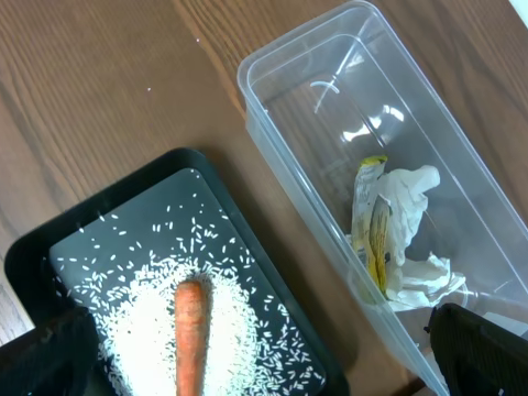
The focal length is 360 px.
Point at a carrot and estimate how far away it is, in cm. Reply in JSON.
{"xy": [190, 341], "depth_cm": 31.3}
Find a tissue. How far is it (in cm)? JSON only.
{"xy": [410, 193], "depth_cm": 32.5}
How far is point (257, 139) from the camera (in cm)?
34.4
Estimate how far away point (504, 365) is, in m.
0.064
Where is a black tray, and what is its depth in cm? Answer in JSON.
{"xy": [33, 259], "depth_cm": 31.5}
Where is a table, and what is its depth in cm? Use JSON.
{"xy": [6, 99], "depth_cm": 33.9}
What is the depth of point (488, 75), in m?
0.409
